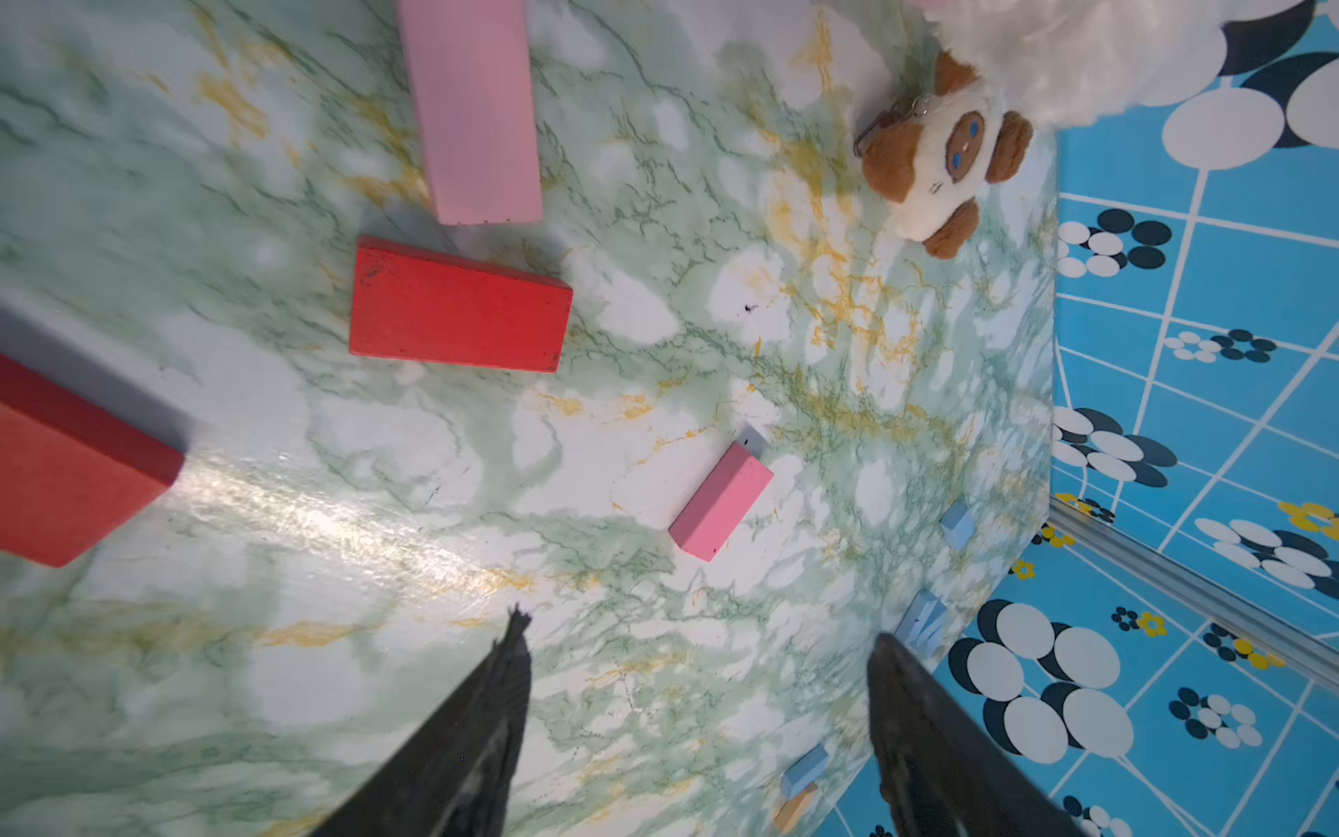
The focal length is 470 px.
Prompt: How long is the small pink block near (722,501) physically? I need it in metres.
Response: I'd guess 0.062 m.

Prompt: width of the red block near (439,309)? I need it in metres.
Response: Maybe 0.031 m.

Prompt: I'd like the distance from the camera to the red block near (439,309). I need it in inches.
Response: 5.6 in or so.

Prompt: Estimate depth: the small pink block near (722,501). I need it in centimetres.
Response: Close to 26.3 cm.

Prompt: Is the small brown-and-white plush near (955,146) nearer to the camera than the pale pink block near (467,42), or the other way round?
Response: Looks like the pale pink block.

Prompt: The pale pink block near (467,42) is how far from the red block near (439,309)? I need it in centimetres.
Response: It comes to 6.7 cm.

